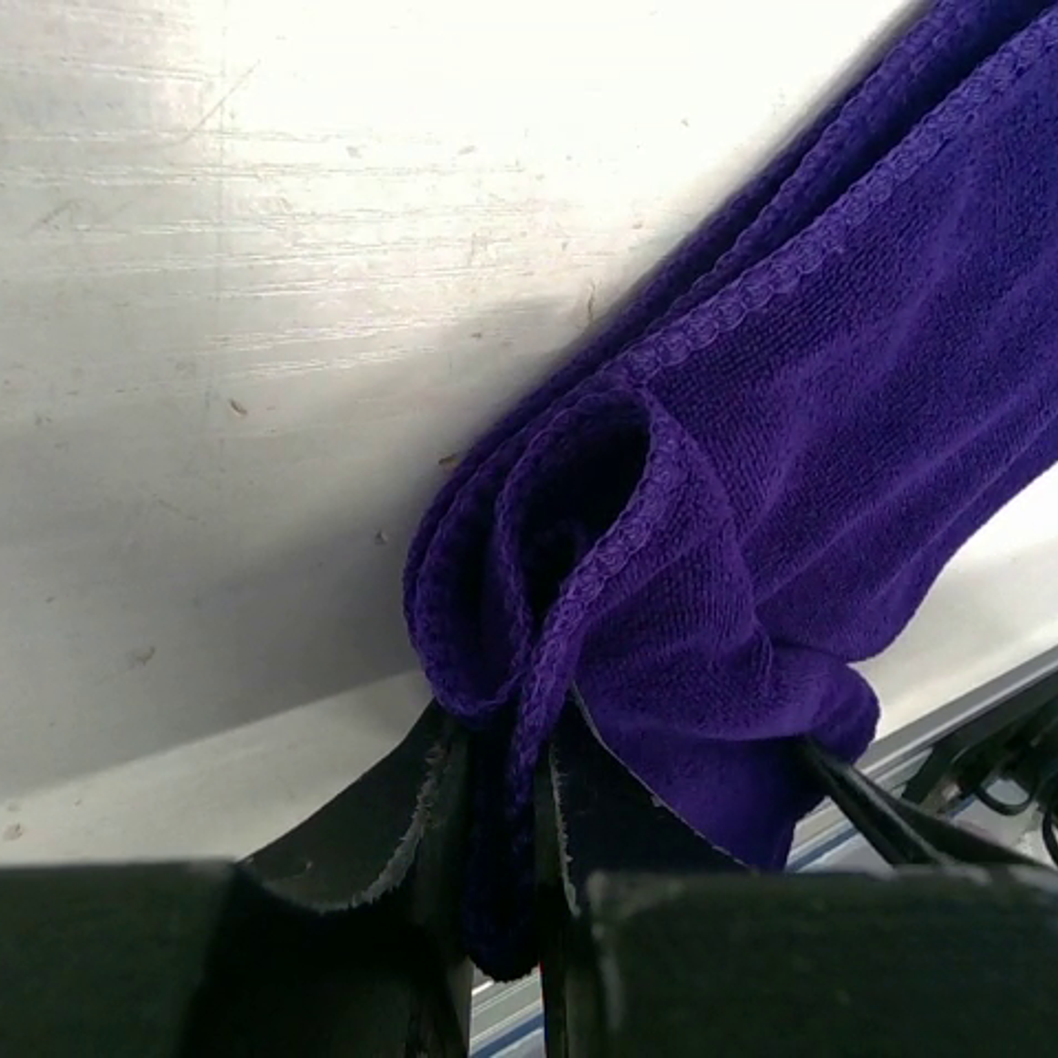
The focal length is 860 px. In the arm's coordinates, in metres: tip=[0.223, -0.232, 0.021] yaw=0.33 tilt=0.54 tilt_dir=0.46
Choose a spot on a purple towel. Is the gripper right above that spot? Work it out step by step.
Purple towel: pixel (721, 508)
Where the gripper would land: (482, 629)
Error right in the picture ≈ 0.036 m
Error up in the picture ≈ 0.028 m
Picture right, in the arm's axes = (cos(yaw), sin(yaw)) = (cos(0.33), sin(0.33)) = (0.946, 0.324)
Picture up, in the arm's axes = (-sin(yaw), cos(yaw)) = (-0.324, 0.946)
Move = error right * picture right + error up * picture up = 0.036 * (0.946, 0.324) + 0.028 * (-0.324, 0.946) = (0.025, 0.038) m
Goal = tip + move = (0.223, -0.232) + (0.025, 0.038) = (0.248, -0.194) m
Distance to move = sqrt(0.025^2 + 0.038^2) = 0.045 m
Lined up (within 0.02 m)? 0.045 >= 0.02, so no
